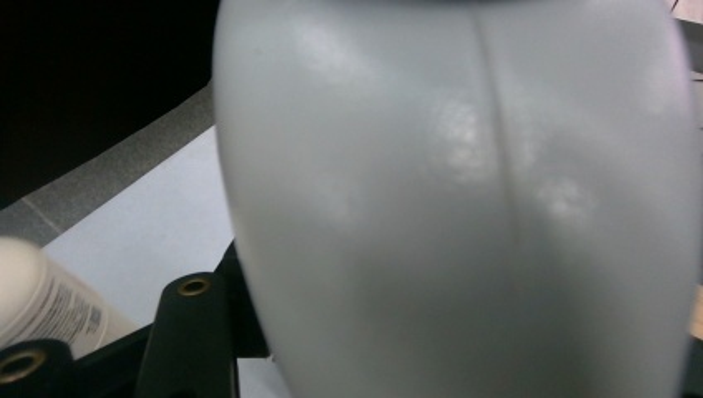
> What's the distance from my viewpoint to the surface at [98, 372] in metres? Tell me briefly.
Approximately 0.061 m.
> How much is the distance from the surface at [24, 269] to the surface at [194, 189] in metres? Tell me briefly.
Approximately 0.257 m.
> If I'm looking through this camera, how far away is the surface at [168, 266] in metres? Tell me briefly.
0.341 m.
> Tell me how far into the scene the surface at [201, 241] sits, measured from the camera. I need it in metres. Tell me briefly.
Around 0.357 m.
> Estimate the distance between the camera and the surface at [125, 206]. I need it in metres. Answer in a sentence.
The surface at [125, 206] sits about 0.387 m away.
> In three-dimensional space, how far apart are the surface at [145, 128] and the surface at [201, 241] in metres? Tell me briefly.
1.252 m
